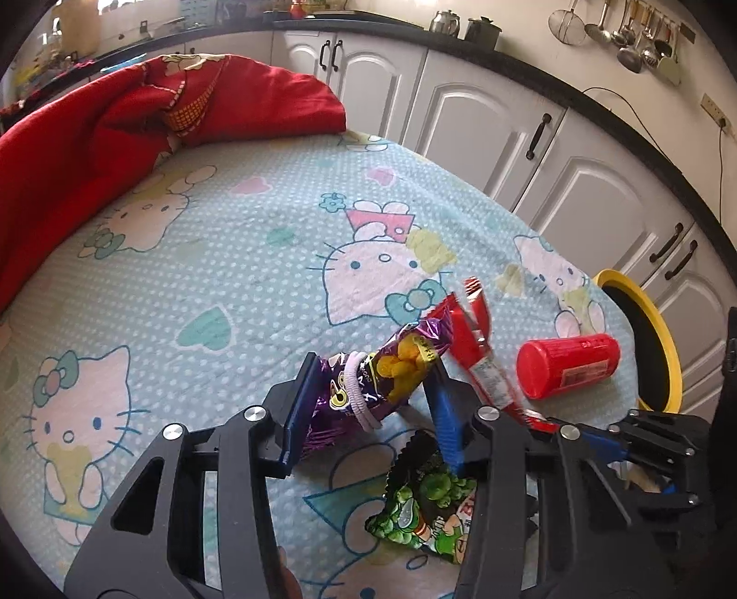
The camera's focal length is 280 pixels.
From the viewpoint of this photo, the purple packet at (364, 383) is 10 cm away.
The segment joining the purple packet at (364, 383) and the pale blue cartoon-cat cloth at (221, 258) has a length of 12 cm.
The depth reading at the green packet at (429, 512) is 9 cm.
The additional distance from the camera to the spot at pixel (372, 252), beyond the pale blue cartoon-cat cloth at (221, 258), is 3 cm.
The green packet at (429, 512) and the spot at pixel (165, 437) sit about 10 cm from each other.
